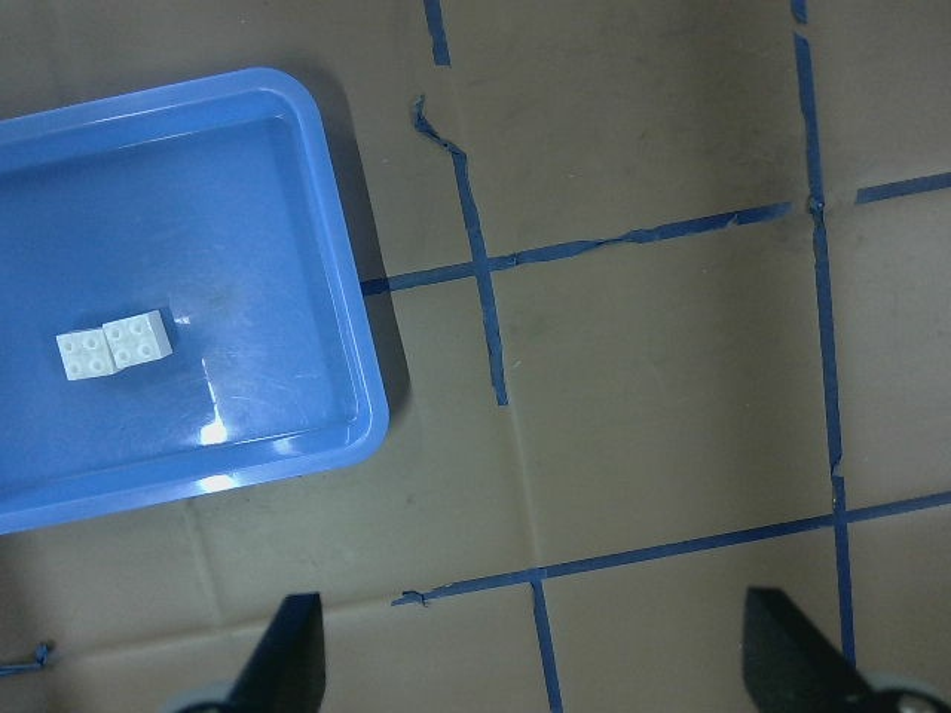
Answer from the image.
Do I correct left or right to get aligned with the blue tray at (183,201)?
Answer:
left
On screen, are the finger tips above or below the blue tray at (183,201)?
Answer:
below
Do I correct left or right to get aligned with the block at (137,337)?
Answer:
left
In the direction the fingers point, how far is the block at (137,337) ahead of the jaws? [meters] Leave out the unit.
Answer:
0.313
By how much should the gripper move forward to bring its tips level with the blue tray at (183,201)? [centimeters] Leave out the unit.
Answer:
32.3
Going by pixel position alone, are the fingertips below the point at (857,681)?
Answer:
no
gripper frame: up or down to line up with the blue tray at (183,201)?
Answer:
up
